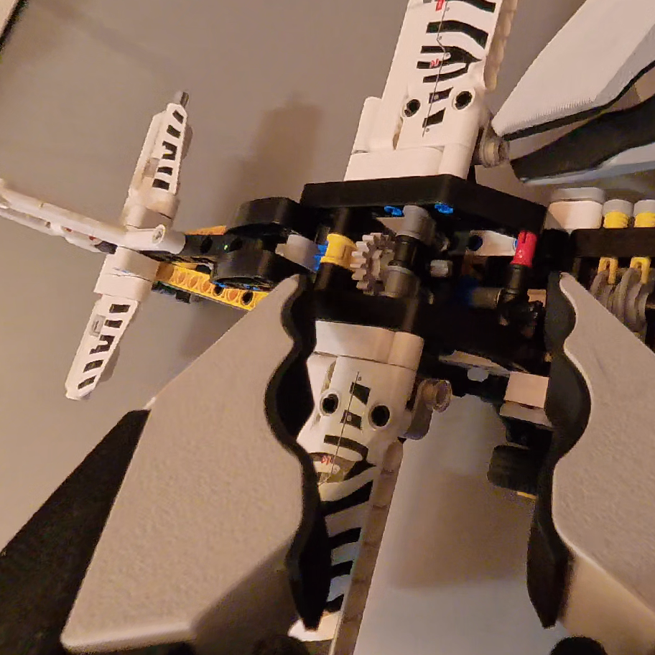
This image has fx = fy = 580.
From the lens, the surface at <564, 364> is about 10cm away.
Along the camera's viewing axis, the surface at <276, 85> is 30cm out.
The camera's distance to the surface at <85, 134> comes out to 34cm.
